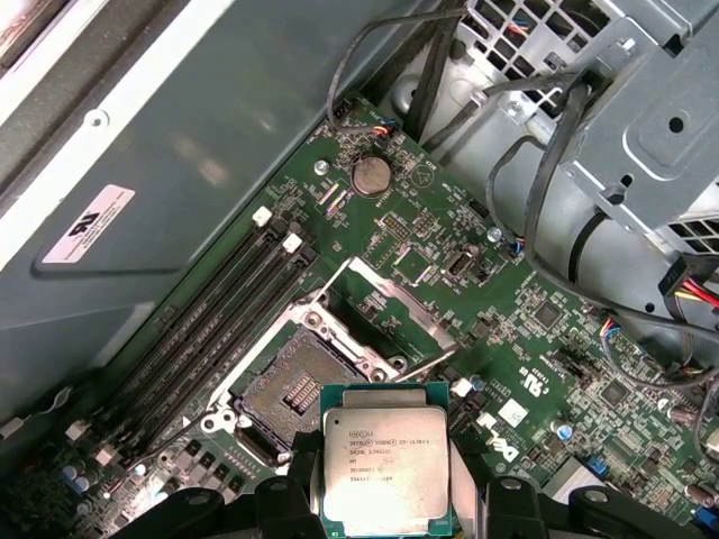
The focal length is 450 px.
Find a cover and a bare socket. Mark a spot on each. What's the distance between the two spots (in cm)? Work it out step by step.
Cover: at (388, 307), depth ≈ 24.3 cm
Bare socket: at (294, 387), depth ≈ 24.2 cm
Offset in the image plane ≈ 6.7 cm
Depth offset = 24.3 - 24.2 = 0.1 cm
Distance = √(offset in the image plane² + depth offset²) = √(6.7² + 0.1²) = 6.7 cm
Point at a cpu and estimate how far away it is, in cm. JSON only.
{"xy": [384, 469], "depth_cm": 14.5}
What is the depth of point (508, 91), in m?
0.250
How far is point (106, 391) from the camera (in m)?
0.243
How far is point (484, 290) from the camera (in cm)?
24.4
